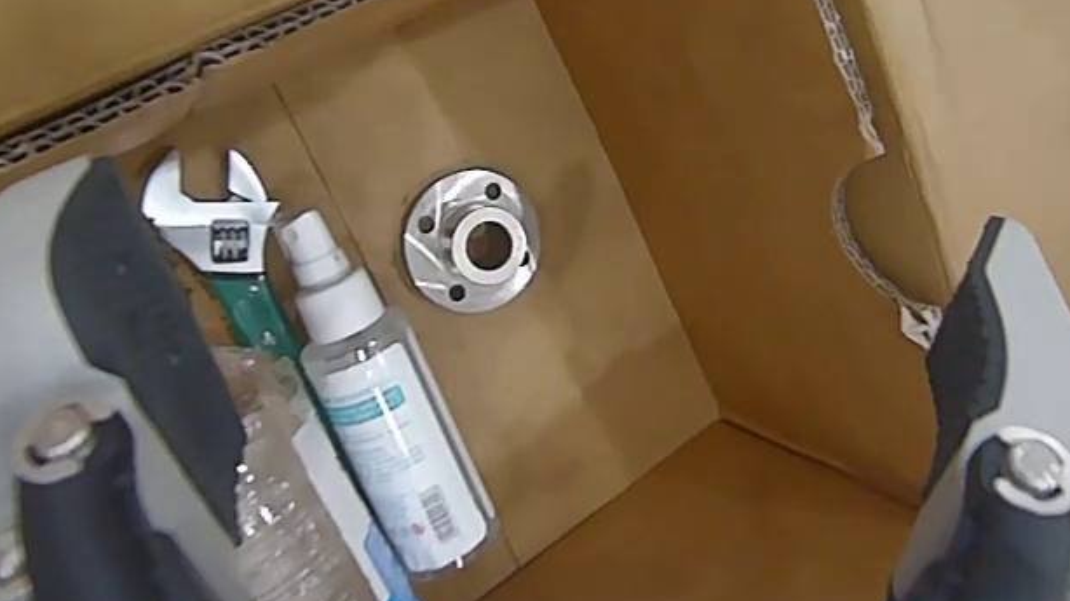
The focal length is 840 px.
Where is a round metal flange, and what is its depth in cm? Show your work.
Position in the image: (467, 232)
Opposite edges: (471, 168), (471, 312)
Span in pixels = 312 - 168 = 144 px
Real span: about 5.5 cm
Distance from the camera = focal length * real span / span in pixels = 840 * 5.5 / 144 = 32.1 cm
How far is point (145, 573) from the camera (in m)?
0.071
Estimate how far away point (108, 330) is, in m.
0.092
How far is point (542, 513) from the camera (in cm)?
34.2
